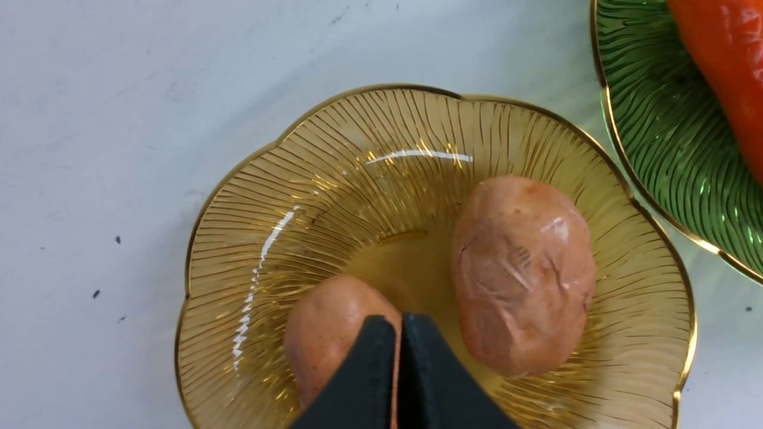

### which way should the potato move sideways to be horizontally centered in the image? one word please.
left

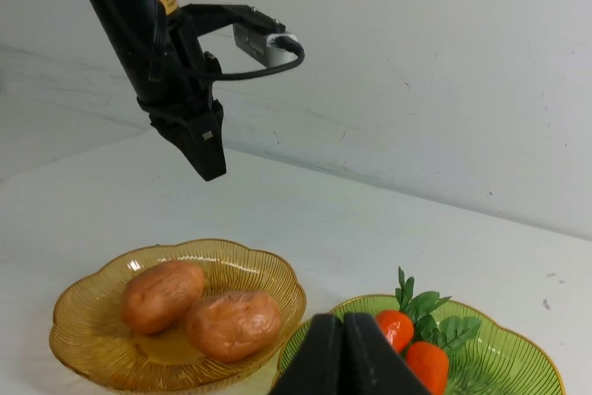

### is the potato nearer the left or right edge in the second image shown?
left

